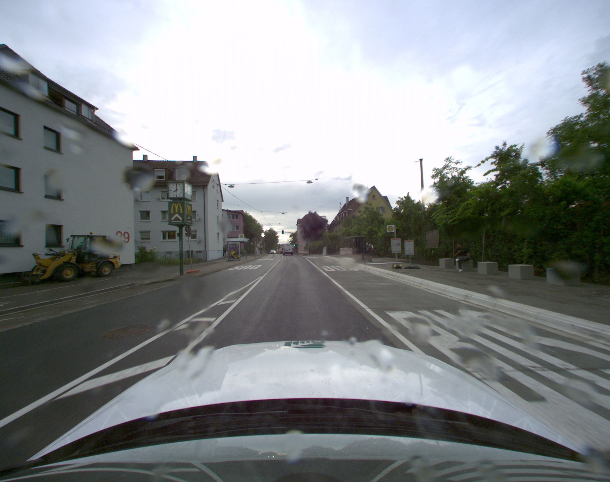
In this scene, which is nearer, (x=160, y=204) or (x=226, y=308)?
(x=226, y=308)

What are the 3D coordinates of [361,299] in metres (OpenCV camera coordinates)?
(1.63, 1.67, 7.32)

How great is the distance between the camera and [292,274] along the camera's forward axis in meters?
14.0

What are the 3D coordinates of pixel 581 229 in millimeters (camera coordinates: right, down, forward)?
(9368, -373, 8704)

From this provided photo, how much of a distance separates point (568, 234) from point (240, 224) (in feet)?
182

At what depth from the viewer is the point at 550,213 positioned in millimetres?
9691

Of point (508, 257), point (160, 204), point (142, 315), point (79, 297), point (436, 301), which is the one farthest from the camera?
point (160, 204)

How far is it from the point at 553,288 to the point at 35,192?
23.4 m

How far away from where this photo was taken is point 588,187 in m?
10.4

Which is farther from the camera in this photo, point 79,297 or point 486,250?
point 486,250

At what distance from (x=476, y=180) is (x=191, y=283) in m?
17.1

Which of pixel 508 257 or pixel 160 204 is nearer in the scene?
pixel 508 257

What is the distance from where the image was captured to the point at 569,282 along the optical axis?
7693 mm

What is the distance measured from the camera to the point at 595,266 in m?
8.10

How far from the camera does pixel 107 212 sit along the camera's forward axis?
59.8ft

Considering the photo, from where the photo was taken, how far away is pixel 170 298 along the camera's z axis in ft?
26.9

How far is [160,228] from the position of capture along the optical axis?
107 feet

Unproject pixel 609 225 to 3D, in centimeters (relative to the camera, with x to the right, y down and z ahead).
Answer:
(937, -46, 789)

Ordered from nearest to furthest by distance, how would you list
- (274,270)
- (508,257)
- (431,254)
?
1. (508,257)
2. (274,270)
3. (431,254)

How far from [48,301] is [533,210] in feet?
61.4

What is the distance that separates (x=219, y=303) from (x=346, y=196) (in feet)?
211

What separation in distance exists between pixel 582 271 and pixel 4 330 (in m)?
16.0

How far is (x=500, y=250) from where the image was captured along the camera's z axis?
12.3m
